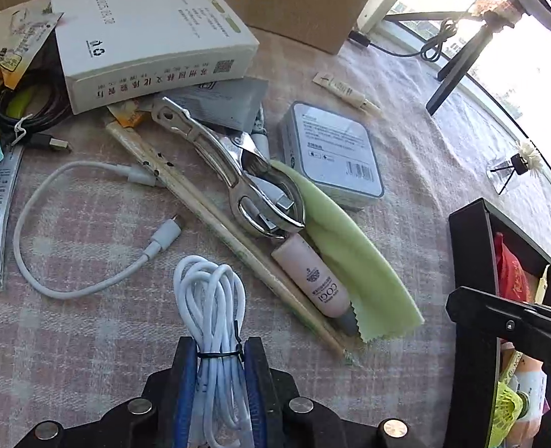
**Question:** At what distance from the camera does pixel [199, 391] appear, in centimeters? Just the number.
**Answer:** 9.6

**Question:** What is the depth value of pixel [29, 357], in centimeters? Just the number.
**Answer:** 10.7

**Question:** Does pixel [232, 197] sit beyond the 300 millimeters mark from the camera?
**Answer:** No

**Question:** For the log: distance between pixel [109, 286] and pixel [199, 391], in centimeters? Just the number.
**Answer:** 7.7

